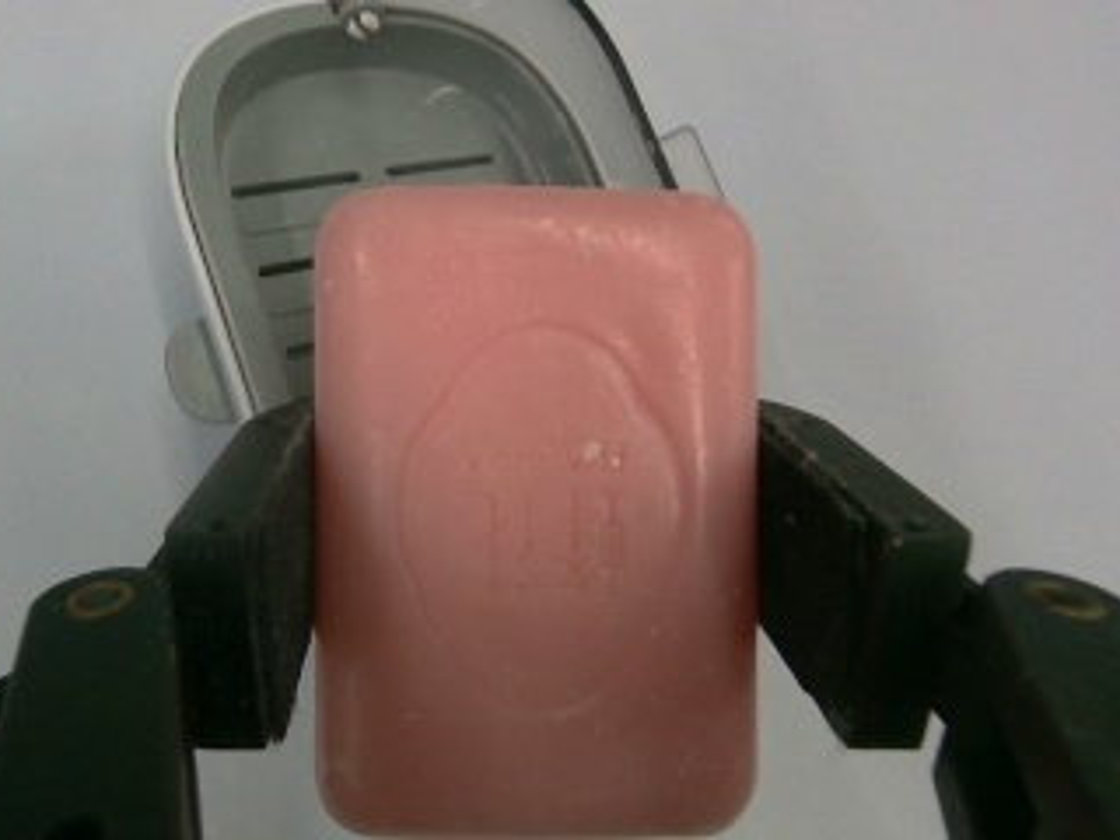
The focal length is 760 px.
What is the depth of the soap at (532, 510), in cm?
8.4
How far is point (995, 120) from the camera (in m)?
0.220
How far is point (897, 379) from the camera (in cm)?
19.9
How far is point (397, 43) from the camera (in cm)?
16.1
